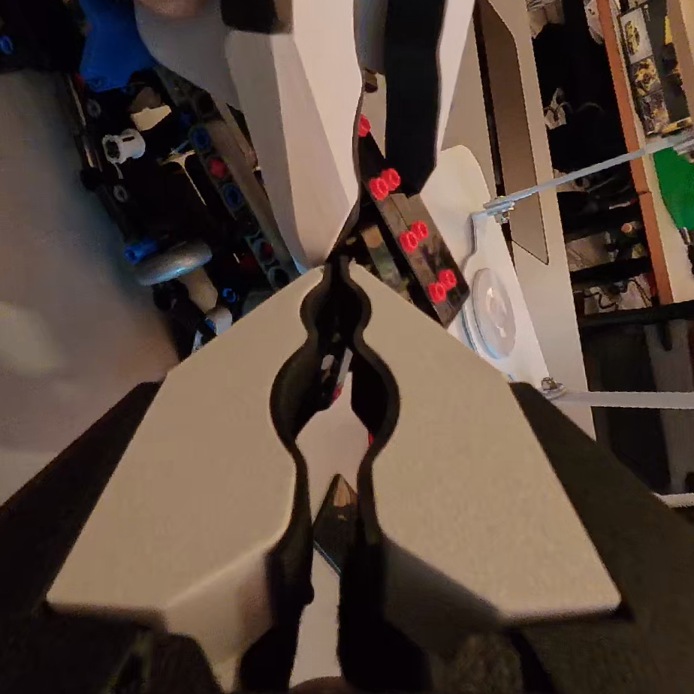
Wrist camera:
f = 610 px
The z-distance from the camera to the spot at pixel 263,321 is 108 mm.
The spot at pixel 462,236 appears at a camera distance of 413 mm.
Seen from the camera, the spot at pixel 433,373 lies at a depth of 97 mm.
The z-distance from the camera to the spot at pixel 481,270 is 407 mm.
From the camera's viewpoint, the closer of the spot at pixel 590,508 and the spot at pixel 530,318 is the spot at pixel 590,508.
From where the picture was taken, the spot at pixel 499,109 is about 544 mm away.
